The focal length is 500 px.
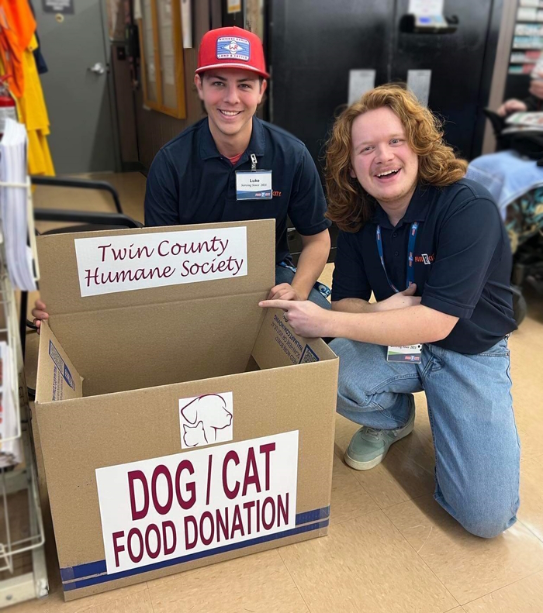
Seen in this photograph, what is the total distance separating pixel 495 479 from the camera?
3.37 feet

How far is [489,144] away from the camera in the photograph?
189cm

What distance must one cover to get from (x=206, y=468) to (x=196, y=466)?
0.07 feet

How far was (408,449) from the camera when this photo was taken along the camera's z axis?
4.32ft

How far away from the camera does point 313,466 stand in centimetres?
96

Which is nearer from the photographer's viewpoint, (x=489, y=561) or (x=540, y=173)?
(x=489, y=561)

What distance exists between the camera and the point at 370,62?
6.91 feet

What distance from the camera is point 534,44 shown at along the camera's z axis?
168cm

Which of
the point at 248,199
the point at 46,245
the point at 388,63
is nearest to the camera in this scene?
the point at 46,245

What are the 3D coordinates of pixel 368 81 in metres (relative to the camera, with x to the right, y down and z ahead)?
(0.42, -0.97, 2.15)

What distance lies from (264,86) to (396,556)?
1160 mm

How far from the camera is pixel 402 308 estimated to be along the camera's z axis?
1.03 meters

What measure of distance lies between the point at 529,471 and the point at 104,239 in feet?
3.76

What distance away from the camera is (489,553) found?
102cm

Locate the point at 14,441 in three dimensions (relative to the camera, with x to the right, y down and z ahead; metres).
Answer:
(-0.36, 0.19, 0.71)

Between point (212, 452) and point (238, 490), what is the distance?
0.34ft

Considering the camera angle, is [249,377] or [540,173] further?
[540,173]

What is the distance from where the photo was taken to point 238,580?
946 mm

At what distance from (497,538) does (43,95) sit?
64.4 inches

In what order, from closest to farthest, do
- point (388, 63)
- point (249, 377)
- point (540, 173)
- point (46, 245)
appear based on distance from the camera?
point (249, 377), point (46, 245), point (540, 173), point (388, 63)

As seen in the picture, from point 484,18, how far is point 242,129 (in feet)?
4.57

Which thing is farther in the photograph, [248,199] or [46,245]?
[248,199]

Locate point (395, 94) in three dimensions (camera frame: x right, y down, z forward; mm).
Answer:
(253, -433, 1020)
